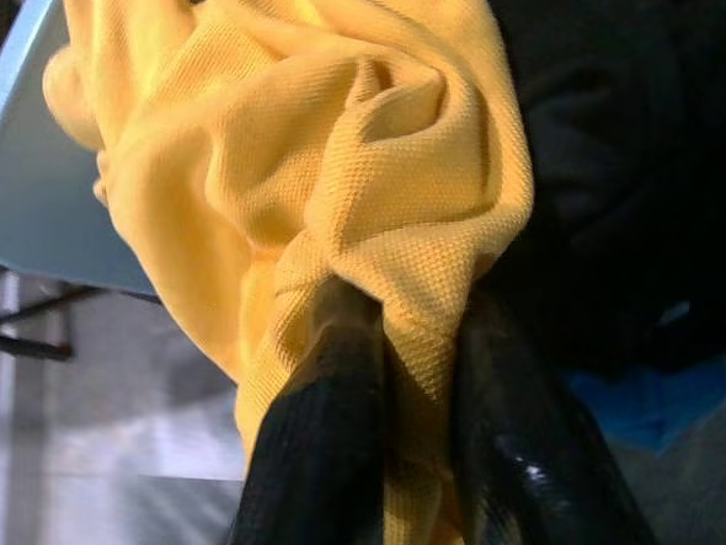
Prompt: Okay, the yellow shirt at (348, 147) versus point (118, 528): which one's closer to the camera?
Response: the yellow shirt at (348, 147)

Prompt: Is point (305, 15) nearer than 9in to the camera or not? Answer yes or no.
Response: yes

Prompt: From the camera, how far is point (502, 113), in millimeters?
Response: 97mm

